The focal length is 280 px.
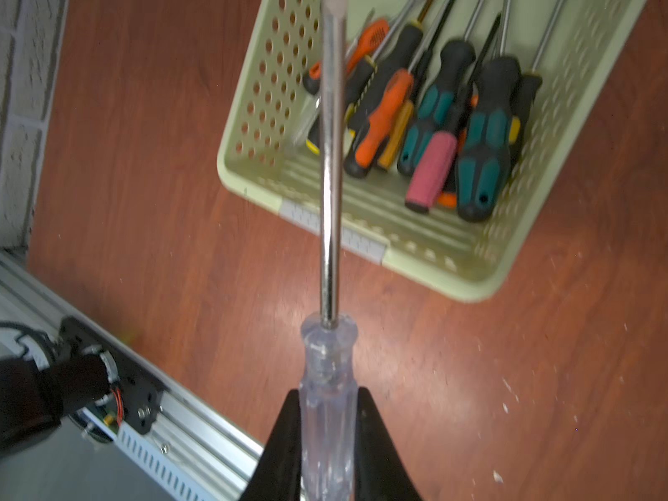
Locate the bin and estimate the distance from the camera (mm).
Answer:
(420, 264), 169 mm

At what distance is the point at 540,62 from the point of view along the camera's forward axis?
211mm

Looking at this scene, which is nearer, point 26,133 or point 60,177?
point 60,177

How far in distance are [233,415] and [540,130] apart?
0.378 meters

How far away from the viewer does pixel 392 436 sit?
0.265 m

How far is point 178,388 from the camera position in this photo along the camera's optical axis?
347 millimetres

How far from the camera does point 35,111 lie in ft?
1.498

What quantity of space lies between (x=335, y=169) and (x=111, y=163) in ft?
1.398

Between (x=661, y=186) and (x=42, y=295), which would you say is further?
(x=42, y=295)

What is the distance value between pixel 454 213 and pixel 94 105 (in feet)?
1.532

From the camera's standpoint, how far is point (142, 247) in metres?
0.355

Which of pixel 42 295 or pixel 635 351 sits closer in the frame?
pixel 635 351

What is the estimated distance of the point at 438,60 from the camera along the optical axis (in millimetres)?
234

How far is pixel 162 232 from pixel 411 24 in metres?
0.334

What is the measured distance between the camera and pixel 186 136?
32.5 centimetres

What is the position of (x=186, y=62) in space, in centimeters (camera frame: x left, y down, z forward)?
(16.9, -20.1, 32.0)

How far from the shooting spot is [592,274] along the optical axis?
0.210 m

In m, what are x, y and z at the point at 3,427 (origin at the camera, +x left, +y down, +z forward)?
(0.313, 0.156, 0.267)
